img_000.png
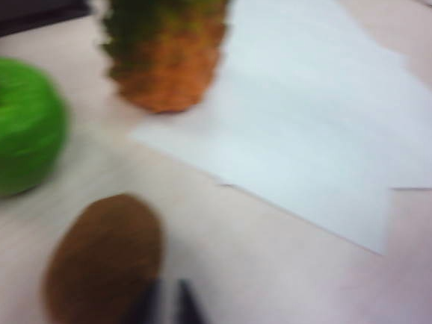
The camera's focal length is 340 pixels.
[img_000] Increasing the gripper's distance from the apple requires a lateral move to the right.
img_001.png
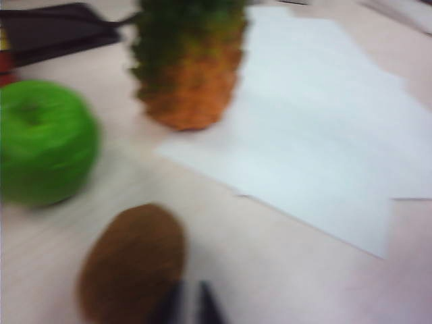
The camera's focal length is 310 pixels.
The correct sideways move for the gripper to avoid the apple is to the right.
